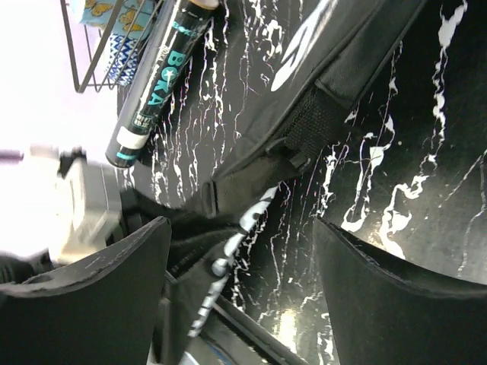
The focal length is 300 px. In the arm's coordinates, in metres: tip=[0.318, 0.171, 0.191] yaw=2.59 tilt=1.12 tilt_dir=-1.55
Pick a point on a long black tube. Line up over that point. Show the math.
Long black tube: pixel (183, 19)
Spot straight below the gripper: (391, 204)
Gap right in the image ≈ -0.247 m
Gap up in the image ≈ 0.244 m
Image right, in the arm's axes = (cos(yaw), sin(yaw)) = (cos(2.59), sin(2.59)) = (-0.852, 0.524)
Image up, in the arm's axes = (-sin(yaw), cos(yaw)) = (-0.524, -0.852)
Move = gap right * image right + gap up * image up = -0.247 * (-0.852, 0.524) + 0.244 * (-0.524, -0.852) = (0.083, -0.337) m
Target = tip + move = (0.318, 0.171) + (0.083, -0.337) = (0.401, -0.166) m
Length of the move = sqrt(0.083^2 + (-0.337)^2) = 0.347 m
Lined up before the move (within 0.02 m)? 0.347 >= 0.02, so no
